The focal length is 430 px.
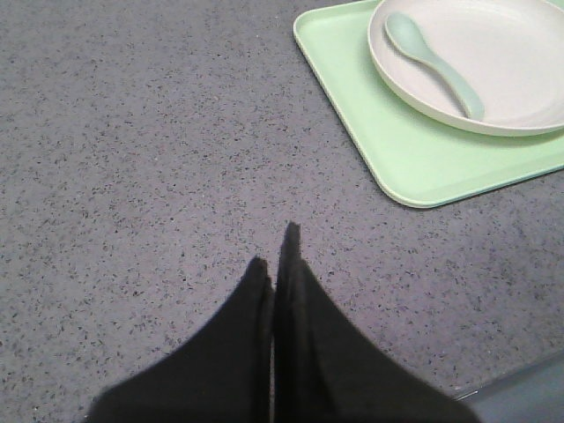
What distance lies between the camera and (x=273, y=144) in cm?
37.5

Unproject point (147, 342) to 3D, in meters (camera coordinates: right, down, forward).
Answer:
(-0.086, 0.096, 0.277)

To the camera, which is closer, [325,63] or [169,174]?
[169,174]

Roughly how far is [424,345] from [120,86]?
1.123 ft

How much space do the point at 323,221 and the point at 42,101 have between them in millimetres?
281

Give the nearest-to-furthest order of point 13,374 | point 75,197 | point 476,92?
point 13,374, point 75,197, point 476,92

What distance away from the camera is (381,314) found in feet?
0.955

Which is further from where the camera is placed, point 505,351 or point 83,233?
point 83,233

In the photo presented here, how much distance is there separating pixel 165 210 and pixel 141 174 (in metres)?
0.042

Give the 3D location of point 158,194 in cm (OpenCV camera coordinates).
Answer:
(-9.8, 0.2, 34.2)

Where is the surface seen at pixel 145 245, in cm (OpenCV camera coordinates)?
(-10.0, 3.9, 31.6)

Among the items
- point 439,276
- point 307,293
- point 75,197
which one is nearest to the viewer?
point 307,293

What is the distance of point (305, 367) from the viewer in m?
0.070

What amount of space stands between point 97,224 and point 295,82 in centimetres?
22.2

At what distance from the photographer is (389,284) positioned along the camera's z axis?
303 mm

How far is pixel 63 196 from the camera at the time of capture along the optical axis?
339mm

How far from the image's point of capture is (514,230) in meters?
0.332

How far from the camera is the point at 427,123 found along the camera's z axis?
39.1 centimetres

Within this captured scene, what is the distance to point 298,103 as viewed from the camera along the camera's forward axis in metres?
0.405

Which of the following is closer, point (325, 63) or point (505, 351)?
point (505, 351)

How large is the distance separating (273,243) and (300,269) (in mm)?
214

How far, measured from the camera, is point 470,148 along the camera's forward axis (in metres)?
0.376

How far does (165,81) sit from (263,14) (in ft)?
0.480
